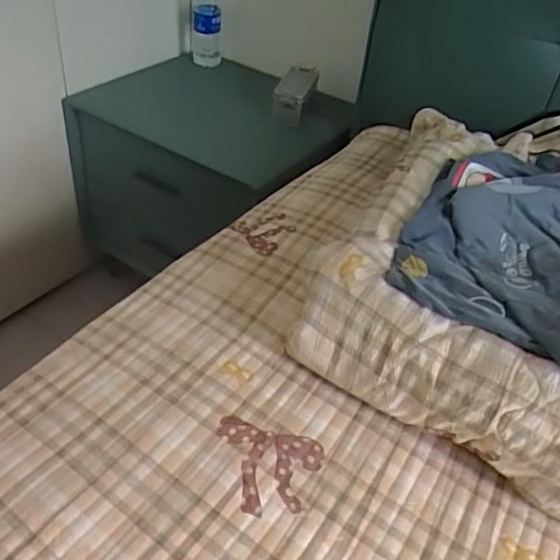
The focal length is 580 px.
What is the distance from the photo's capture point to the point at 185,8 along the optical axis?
1.25 meters

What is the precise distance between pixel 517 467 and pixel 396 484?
0.10 meters

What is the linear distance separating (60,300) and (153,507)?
0.97 meters

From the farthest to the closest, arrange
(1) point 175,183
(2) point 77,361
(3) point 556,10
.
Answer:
(3) point 556,10 > (1) point 175,183 > (2) point 77,361

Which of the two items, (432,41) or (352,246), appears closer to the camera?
(352,246)

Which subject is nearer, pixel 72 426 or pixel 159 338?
pixel 72 426

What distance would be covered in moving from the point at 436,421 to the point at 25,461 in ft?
1.17

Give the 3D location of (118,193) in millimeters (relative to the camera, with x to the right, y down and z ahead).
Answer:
(-325, -174, 1152)

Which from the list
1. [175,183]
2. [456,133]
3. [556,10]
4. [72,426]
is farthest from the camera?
[556,10]

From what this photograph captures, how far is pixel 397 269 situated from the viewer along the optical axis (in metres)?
0.59

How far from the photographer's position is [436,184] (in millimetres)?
668

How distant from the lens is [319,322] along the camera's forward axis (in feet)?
1.85

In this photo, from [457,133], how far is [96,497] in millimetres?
592

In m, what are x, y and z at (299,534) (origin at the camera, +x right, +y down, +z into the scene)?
(0.015, 0.203, 0.474)

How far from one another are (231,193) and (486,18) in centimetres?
66.9

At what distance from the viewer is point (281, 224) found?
2.590 feet

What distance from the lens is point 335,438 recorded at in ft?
1.80

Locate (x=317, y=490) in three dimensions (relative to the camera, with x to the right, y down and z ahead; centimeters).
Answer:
(3.1, 17.9, 50.4)

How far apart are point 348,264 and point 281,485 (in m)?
0.22

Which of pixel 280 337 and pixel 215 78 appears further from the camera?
pixel 215 78

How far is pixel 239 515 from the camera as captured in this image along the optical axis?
0.48m

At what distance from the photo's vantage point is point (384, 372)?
1.758 feet

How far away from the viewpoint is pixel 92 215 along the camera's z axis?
1214mm
